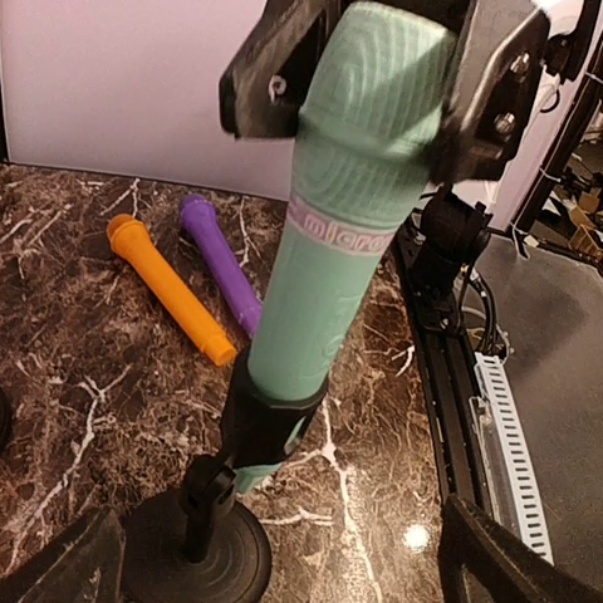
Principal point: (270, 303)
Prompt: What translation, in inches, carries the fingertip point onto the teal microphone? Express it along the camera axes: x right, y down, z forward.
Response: (0.8, -3.9, 0.1)

